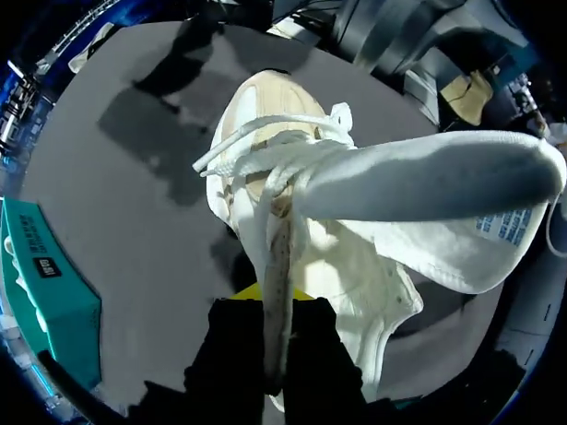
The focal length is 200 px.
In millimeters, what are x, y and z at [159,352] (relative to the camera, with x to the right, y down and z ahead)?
(-196, 223, 200)

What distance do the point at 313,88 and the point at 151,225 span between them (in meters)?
0.324

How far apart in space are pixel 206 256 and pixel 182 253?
3.4 centimetres

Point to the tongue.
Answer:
[425, 179]

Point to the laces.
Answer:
(269, 146)

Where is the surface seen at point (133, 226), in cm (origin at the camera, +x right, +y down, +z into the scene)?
(-21.7, 2.1, 22.0)

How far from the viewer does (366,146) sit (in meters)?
0.268

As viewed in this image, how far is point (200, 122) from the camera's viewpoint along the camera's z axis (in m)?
0.247

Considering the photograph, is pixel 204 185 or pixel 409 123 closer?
pixel 204 185

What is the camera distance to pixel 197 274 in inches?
8.87

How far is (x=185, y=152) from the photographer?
240 millimetres

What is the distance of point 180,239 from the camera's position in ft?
0.746

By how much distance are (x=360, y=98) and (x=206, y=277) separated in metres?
0.370

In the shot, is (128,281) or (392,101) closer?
(128,281)

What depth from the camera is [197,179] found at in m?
0.238

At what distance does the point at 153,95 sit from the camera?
0.244m

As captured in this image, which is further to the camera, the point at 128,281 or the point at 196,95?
the point at 196,95

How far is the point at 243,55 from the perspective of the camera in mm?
268

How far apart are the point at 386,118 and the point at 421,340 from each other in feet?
1.398
